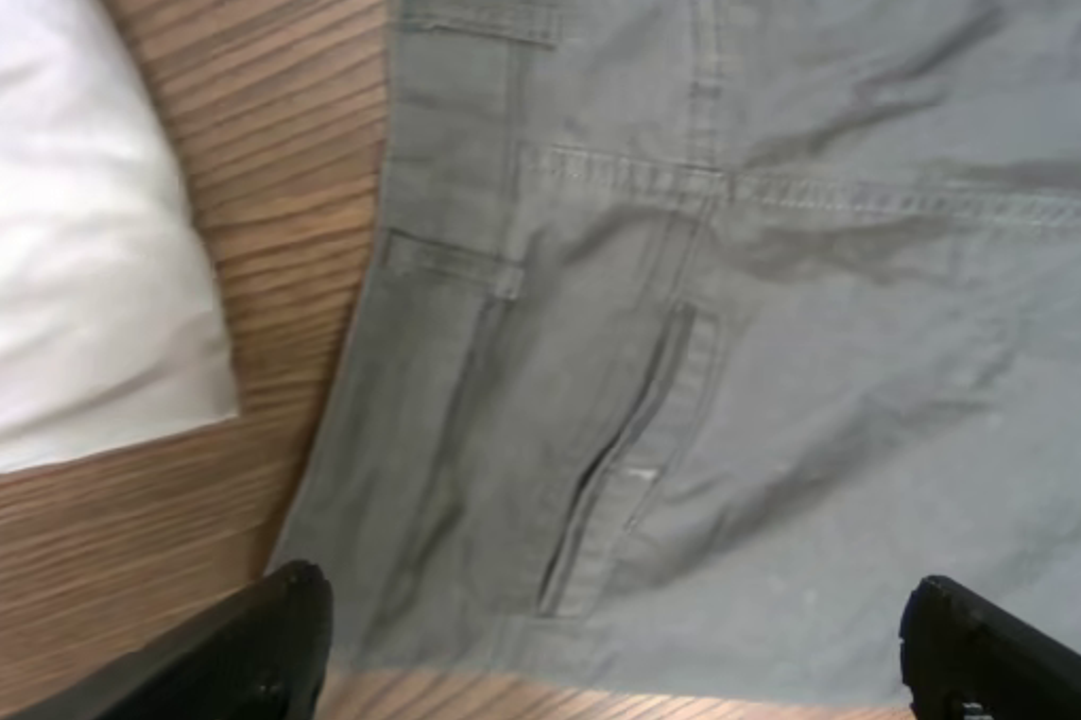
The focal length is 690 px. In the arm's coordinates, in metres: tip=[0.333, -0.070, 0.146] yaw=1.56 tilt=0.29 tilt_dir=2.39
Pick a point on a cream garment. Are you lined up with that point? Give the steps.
Cream garment: pixel (83, 340)
Going straight down, the gripper lands at: (531, 345)
Error right in the image: about -0.117 m
Error up in the image: about 0.017 m
Image right, in the arm's axes = (cos(yaw), sin(yaw)) = (cos(1.56), sin(1.56)) = (0.011, 1.000)
Image up, in the arm's axes = (-sin(yaw), cos(yaw)) = (-1.000, 0.011)
Move = error right * image right + error up * image up = -0.117 * (0.011, 1.000) + 0.017 * (-1.000, 0.011) = (-0.018, -0.117) m
Goal = tip + move = (0.333, -0.070) + (-0.018, -0.117) = (0.315, -0.187) m
Length of the move = sqrt((-0.018)^2 + (-0.117)^2) = 0.118 m
Lined up (within 0.02 m)? 0.118 >= 0.02, so no
